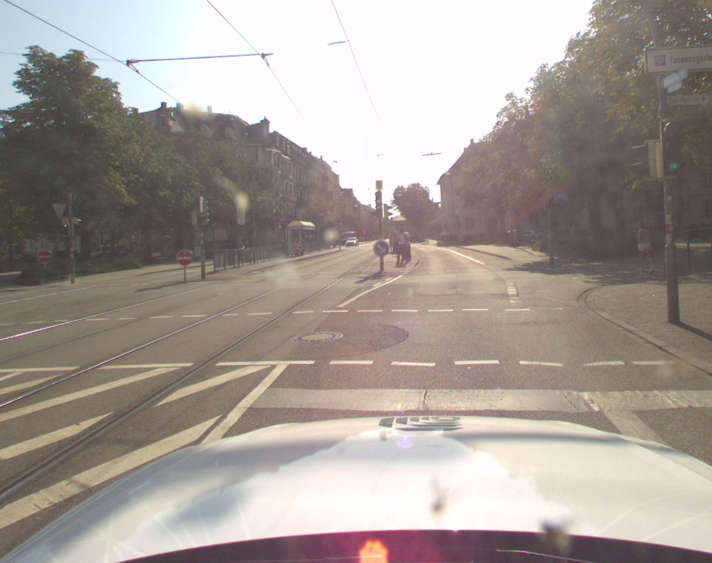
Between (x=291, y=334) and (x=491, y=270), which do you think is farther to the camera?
(x=491, y=270)

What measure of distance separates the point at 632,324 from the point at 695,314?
1.15 metres

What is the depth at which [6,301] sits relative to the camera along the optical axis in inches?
703

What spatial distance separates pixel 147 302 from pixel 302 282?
541 centimetres

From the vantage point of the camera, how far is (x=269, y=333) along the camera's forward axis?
8351mm

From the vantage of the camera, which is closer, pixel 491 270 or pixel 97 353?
pixel 97 353

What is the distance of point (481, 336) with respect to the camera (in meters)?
7.13

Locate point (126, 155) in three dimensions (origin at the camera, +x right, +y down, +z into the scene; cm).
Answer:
(-1447, -808, 3339)

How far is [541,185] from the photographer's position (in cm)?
2634

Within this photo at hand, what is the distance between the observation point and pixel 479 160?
2638 inches

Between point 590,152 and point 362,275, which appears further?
point 590,152

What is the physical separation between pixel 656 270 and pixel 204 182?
39.4 m

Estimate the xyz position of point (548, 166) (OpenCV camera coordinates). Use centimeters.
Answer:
(1042, -605, 2539)

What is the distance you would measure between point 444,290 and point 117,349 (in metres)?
7.80

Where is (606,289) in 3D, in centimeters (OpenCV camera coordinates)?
(625, 20, 1187)

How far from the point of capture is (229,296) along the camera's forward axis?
14.6 m

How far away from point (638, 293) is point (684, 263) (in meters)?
8.80

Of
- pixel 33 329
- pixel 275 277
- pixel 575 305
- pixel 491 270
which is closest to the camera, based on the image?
pixel 575 305

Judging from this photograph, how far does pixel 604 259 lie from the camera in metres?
22.1

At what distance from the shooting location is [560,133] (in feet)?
83.7

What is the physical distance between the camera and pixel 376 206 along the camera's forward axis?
20520mm

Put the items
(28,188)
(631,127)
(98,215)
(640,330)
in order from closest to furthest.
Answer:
(640,330)
(631,127)
(28,188)
(98,215)

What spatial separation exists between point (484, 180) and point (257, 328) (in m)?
59.8
